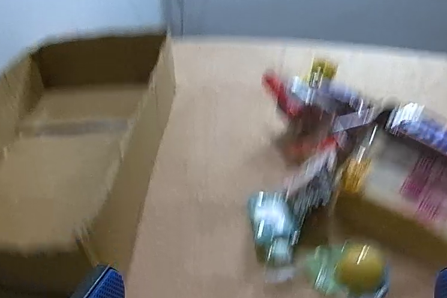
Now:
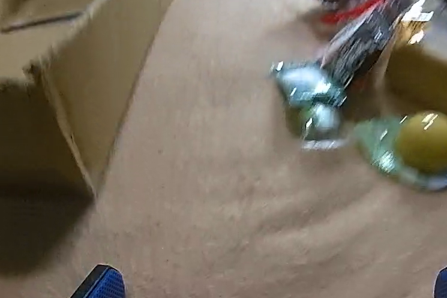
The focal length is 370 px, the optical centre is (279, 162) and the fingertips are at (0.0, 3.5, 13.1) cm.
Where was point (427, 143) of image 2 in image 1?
[358, 273]
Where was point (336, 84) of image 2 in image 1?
[293, 221]
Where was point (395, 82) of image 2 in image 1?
[342, 213]
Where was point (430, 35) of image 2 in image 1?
[372, 175]
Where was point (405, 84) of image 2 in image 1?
[350, 216]
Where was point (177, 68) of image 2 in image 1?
[174, 194]
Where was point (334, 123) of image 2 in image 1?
[288, 257]
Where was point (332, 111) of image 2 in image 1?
[287, 246]
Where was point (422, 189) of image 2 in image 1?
out of view
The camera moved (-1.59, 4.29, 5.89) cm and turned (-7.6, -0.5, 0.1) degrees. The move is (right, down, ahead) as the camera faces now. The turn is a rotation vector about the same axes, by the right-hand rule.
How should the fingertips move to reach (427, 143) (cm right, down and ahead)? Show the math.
Same point in image 1: (358, 273)
Lens distortion: too large to triangulate
Estimated depth ≈ 14.4 cm
Right of the camera ≈ 6.1 cm
Down from the camera ≈ -0.8 cm
Offset = (right, down, depth) − fingertips = (6.1, -0.8, 14.4) − (0.0, 3.5, 13.1) = (6.1, -4.3, 1.3) cm
Between the fingers? no
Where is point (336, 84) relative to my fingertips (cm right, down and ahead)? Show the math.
Same point in image 1: (293, 221)
Lens distortion: small
Corrected for the turn = (293, 221) rotated by (7.6, 0.5, -0.1) degrees = (296, 171)
Shift in y = 171 − 84 = 87 px
Pixels from centre = 171 − 162 = 9 px
Depth = (focal length × move down − pixels from centre × move ahead) ÷ shift = (370 × 4.29 − 9 × 5.89) ÷ 87 = (1587.3 − 53.01) ÷ 87 = 1534.29 ÷ 87 = 17.6 cm
Right of the camera = (x − centre x) × depth ÷ focal length = (336 − 279) × 17.6 ÷ 370 = 2.7 cm
Down from the camera = (y − centre y) × depth ÷ focal length = (84 − 162) × 17.6 ÷ 370 = -3.7 cm
Offset = (right, down, depth) − fingertips = (2.7, -3.7, 17.6) − (0.0, 3.5, 13.1) = (2.7, -7.2, 4.5) cm
Between the fingers? no
